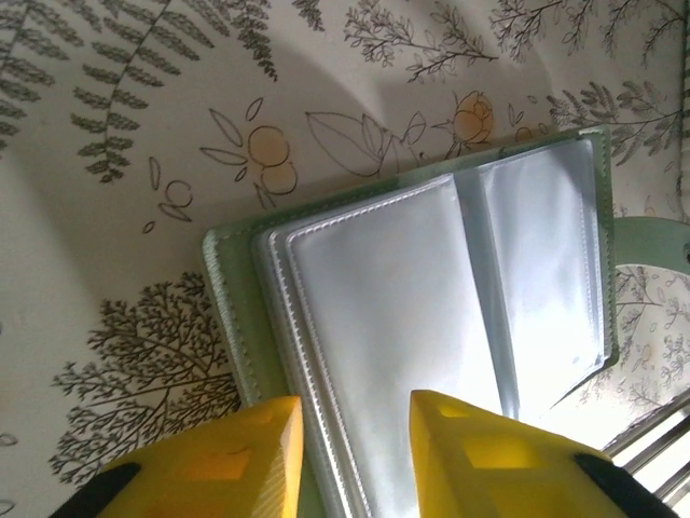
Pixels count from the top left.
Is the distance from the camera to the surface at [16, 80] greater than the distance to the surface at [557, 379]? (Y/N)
N
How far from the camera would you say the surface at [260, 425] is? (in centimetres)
7.6 centimeters
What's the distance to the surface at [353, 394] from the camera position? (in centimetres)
10.6 centimeters
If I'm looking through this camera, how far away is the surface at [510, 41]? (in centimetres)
14.4 centimeters
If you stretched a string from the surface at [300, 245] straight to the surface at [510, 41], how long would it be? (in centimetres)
11.1 centimeters
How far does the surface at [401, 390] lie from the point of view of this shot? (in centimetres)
11.4 centimeters
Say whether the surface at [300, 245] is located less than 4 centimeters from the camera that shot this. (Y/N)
N
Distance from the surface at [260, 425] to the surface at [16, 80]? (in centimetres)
7.9 centimeters
